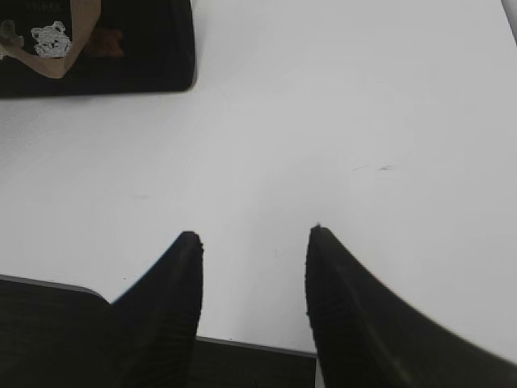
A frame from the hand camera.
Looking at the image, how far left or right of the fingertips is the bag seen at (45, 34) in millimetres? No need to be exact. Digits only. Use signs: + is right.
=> -195
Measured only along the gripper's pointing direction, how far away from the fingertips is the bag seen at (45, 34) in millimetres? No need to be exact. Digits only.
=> 309
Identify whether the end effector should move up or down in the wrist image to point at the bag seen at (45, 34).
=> up
